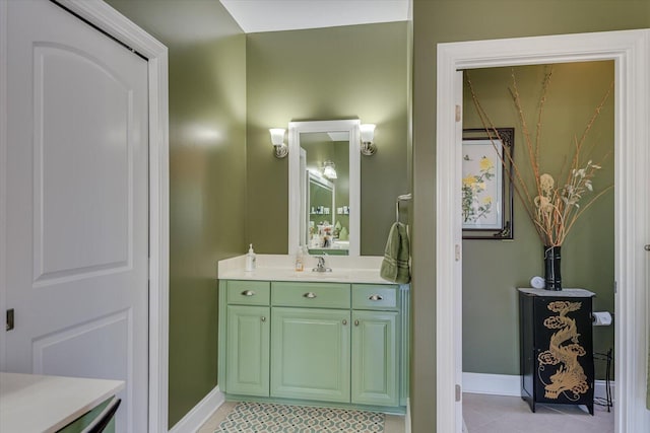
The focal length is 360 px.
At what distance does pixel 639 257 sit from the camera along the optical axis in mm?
1716

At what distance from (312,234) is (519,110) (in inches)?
75.1

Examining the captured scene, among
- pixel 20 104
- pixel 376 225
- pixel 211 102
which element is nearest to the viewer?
pixel 20 104

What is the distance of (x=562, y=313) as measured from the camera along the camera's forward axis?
245 centimetres

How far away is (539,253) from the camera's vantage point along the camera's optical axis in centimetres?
275

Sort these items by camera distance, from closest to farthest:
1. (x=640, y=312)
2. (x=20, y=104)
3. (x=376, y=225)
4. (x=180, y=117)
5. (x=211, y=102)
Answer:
(x=20, y=104) → (x=640, y=312) → (x=180, y=117) → (x=211, y=102) → (x=376, y=225)

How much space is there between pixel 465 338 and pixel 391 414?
2.75ft

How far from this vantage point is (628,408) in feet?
5.68

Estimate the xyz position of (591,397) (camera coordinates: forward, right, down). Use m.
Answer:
(2.42, 1.81, 1.23)

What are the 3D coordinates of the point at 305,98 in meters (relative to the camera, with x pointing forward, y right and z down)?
(3.03, -0.17, -1.00)

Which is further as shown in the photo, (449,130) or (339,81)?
(339,81)

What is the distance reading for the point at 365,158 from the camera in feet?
9.64

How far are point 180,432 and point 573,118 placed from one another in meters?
3.44

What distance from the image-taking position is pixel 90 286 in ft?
5.00

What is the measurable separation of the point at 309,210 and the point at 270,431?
1.63 metres

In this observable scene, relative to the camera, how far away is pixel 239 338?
100 inches

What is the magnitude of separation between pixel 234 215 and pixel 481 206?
1.96 meters

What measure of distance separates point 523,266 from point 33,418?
2.94 meters

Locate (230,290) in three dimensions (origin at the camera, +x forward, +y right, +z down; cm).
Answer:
(256, -68, 53)

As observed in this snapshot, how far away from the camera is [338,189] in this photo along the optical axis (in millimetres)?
2980

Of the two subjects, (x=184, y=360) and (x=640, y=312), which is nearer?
(x=640, y=312)

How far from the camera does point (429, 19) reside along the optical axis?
184 cm
